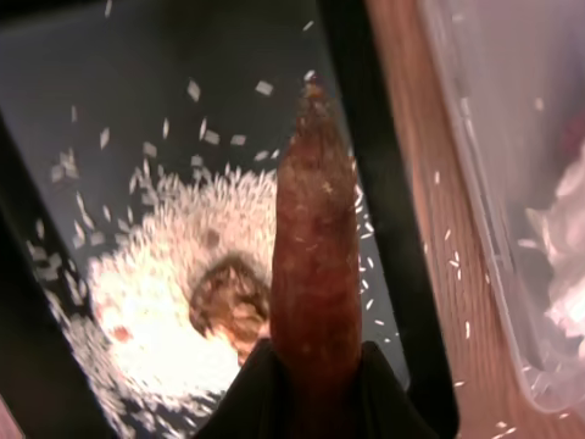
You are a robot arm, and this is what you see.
measured depth of the surface at (422, 271) (cm): 20
the black tray at (35, 99) depth (cm): 18
Euclidean distance the surface at (68, 65) to the black tray at (35, 99) (cm): 2
the surface at (32, 278) observed depth (cm): 19
the carrot strip at (316, 232) camera range (cm): 8
